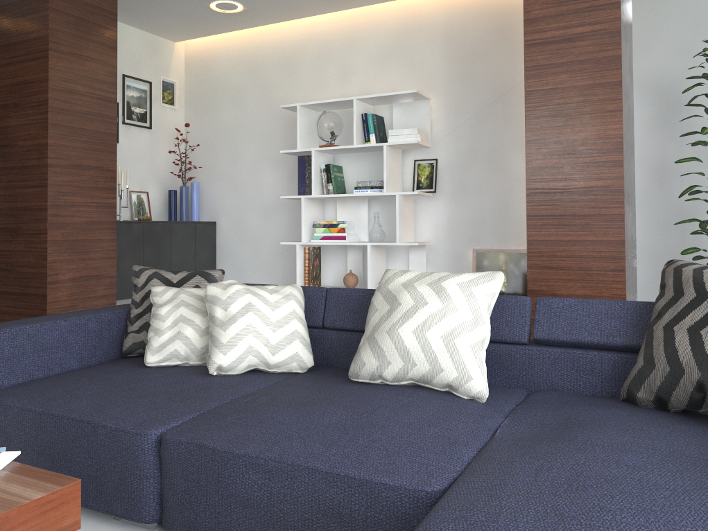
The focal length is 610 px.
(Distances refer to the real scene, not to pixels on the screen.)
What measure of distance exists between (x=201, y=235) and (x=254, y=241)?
45 centimetres

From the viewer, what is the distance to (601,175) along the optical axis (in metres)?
2.90

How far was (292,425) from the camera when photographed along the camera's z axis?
1.72m

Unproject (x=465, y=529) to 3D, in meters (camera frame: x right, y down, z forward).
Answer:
(0.20, 0.47, 1.14)

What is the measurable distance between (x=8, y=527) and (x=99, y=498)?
2.32 feet

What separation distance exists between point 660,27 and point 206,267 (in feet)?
12.7

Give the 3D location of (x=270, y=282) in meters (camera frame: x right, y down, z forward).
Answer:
(-0.71, 0.14, 5.23)

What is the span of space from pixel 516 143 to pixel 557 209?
1342mm

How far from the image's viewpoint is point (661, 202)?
147 inches

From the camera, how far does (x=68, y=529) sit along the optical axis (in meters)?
1.28

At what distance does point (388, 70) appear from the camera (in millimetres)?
4620

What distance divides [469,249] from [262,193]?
1871mm

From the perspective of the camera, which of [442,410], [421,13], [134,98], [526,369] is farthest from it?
[134,98]

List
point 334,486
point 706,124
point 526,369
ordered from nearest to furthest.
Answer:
point 334,486, point 526,369, point 706,124

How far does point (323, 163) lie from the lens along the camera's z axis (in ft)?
15.3

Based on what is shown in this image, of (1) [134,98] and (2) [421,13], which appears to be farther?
(1) [134,98]

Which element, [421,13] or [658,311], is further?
[421,13]

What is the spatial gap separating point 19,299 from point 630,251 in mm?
3780

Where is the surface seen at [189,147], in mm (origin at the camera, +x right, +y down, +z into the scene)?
(-1514, -1088, 5567)

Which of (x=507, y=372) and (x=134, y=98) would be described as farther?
(x=134, y=98)

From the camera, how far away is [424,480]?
1413mm

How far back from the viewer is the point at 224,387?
2.15 m

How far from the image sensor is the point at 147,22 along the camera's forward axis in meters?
4.88
